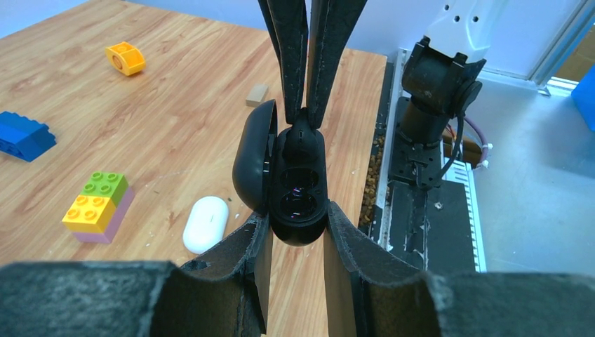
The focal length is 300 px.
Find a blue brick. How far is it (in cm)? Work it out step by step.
Pixel: (27, 140)
Endpoints: (17, 157), (31, 120)
Size in the image = √((31 − 17)² + (157 − 120)²) = 40 px
Physical size ≈ 4.9 cm
Depth = focal length × physical size ÷ size in the image = 300 × 4.9 ÷ 40 = 36.8 cm
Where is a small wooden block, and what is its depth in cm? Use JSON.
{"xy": [261, 87], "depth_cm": 50.7}
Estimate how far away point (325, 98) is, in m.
0.126
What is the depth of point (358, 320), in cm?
6.7
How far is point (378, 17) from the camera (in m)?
0.649
